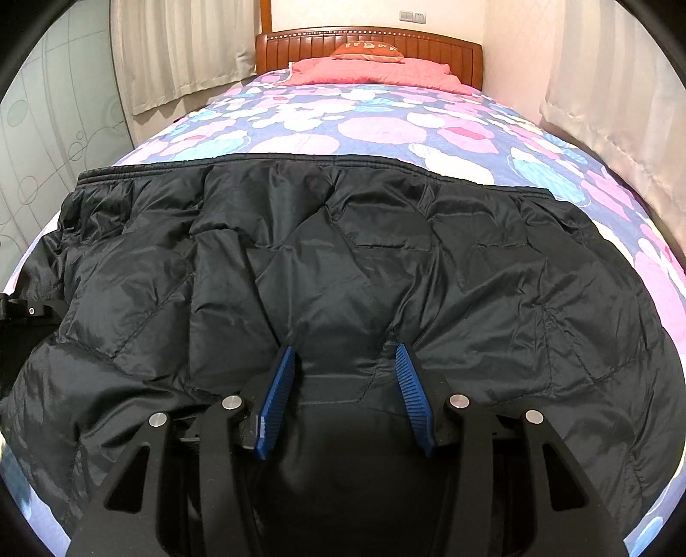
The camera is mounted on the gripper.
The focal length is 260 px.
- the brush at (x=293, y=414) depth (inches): Not in the image
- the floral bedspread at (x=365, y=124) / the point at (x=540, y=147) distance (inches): 17.4
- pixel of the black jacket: (x=343, y=266)
